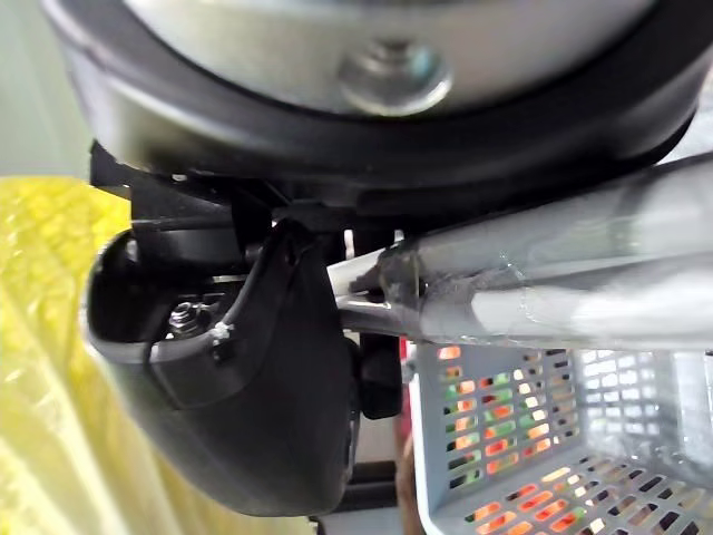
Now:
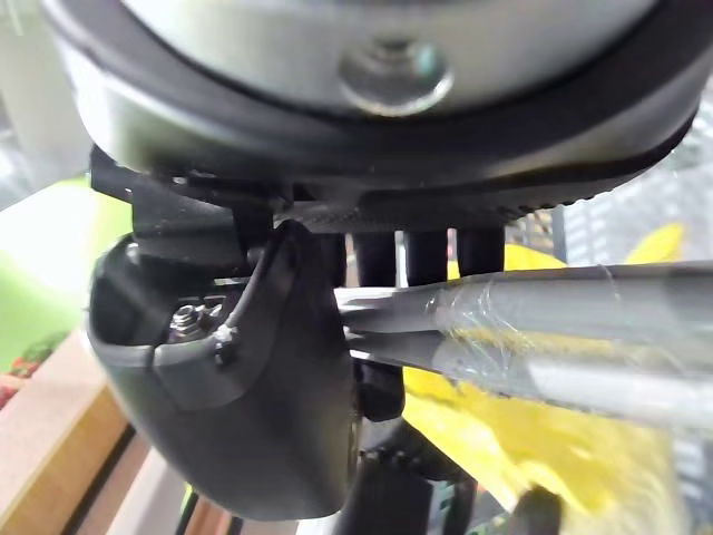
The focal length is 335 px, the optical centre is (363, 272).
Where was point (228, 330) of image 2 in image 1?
moved
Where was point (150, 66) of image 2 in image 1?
moved
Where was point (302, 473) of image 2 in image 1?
on the gripper
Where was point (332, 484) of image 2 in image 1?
on the gripper
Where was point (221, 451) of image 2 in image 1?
on the gripper
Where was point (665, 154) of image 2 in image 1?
on the gripper
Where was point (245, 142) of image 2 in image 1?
on the gripper
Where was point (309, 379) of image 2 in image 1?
on the gripper
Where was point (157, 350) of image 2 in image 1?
on the gripper
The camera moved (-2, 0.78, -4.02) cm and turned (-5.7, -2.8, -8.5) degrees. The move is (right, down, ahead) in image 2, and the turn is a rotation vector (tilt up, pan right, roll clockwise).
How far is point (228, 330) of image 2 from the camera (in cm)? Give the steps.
In image 1: it moved, so can't triangulate
Depth by eye ≈ 4.9 cm
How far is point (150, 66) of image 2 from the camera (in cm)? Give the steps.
In image 1: it moved, so can't triangulate
Depth by eye ≈ 4.2 cm
